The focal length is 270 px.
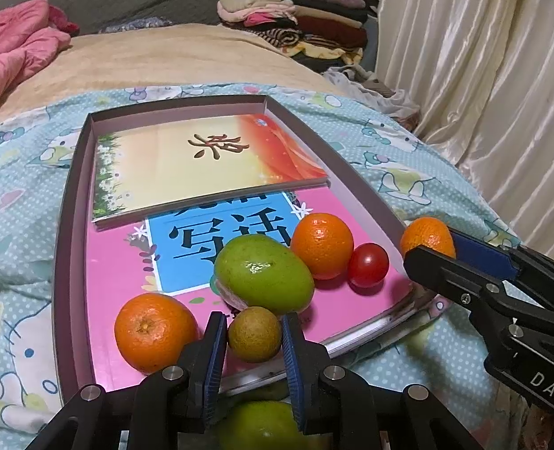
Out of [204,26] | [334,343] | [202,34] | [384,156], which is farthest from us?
[204,26]

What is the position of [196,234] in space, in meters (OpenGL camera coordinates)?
(-0.056, -0.006, -0.184)

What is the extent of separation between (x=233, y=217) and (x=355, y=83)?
53.31 inches

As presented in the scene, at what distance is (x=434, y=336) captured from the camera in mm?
166

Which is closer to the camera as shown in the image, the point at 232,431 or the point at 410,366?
the point at 232,431

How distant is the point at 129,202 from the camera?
0.181 metres

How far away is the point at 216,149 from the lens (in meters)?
0.249

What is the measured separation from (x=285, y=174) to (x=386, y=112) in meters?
1.170

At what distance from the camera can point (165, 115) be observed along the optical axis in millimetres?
278

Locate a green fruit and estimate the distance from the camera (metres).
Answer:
(264, 274), 0.128 metres

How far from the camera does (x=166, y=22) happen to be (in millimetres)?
1207

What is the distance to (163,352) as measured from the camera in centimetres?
9.8

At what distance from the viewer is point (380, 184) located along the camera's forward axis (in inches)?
10.71

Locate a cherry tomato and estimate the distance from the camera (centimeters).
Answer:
(368, 265), 16.5 centimeters

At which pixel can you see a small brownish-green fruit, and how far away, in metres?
(254, 334), 0.106 metres

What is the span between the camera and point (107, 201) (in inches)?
7.01

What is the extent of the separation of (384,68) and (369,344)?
6.035 ft

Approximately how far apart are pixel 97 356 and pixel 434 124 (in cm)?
159.4

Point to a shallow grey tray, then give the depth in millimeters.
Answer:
[72, 222], 150 millimeters

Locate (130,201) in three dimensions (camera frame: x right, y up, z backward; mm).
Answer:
(-108, 20, -182)

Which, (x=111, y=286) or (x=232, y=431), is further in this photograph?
(x=111, y=286)
